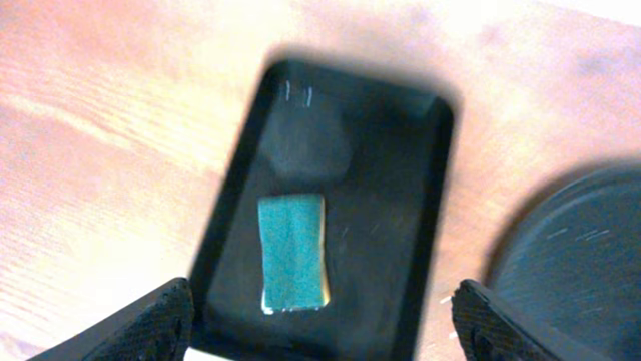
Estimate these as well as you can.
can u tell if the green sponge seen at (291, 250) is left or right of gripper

Left

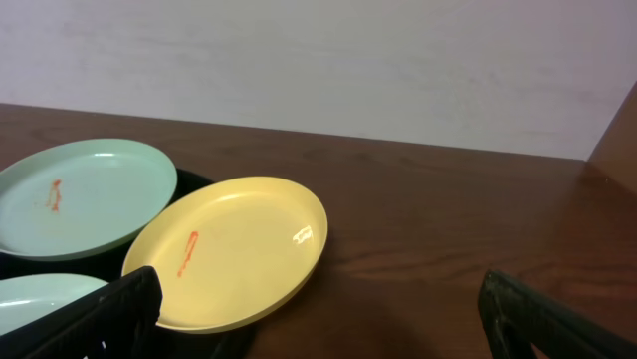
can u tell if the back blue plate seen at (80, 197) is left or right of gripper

Left

